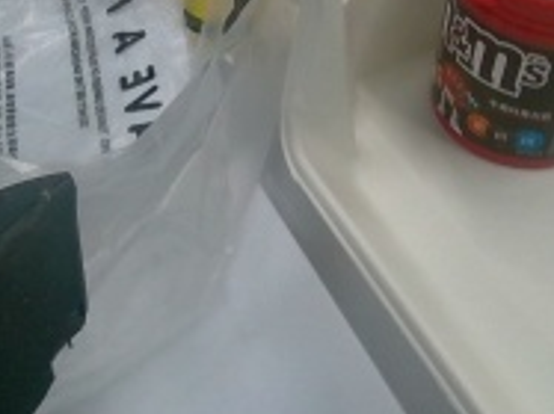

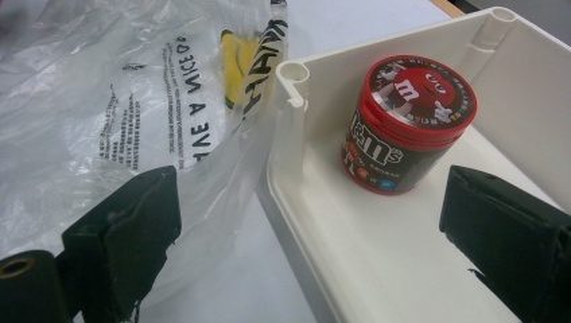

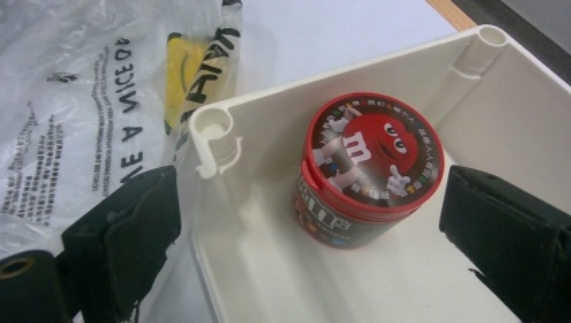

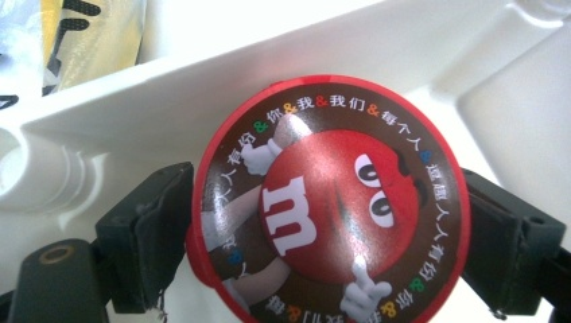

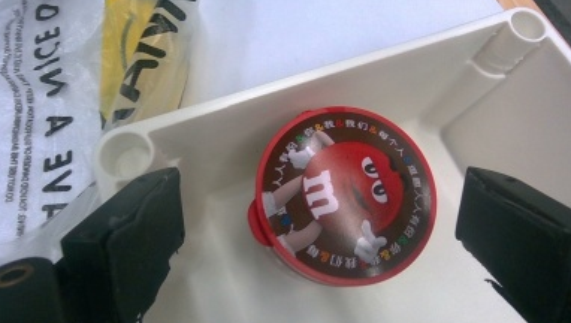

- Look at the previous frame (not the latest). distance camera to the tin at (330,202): 2.5 inches
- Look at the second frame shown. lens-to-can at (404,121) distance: 6.1 inches
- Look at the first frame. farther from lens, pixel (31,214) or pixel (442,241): pixel (442,241)
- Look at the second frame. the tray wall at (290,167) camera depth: 7.3 inches
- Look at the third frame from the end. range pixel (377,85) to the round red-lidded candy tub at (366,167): 2.6 inches
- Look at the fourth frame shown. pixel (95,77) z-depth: 4.1 inches
